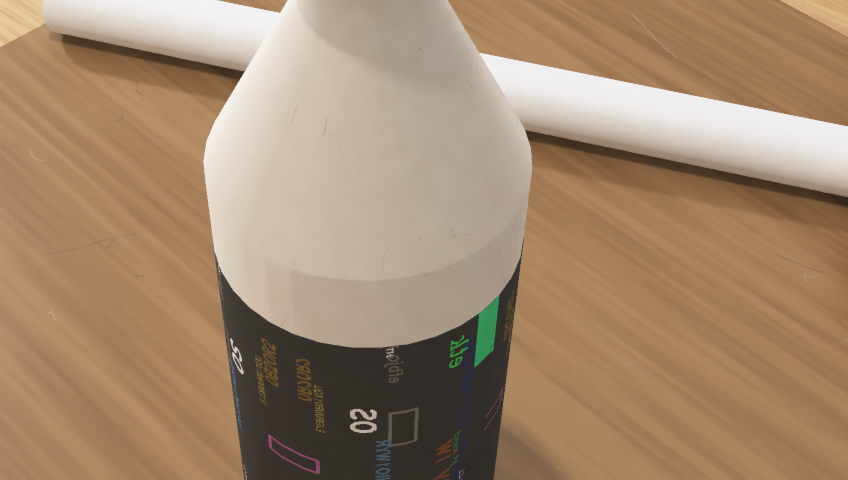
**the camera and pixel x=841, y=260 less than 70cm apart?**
Yes

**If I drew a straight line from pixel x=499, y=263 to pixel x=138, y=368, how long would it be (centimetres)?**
19.2cm

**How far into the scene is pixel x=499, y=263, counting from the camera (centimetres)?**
28.1cm

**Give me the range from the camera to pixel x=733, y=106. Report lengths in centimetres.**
49.1cm

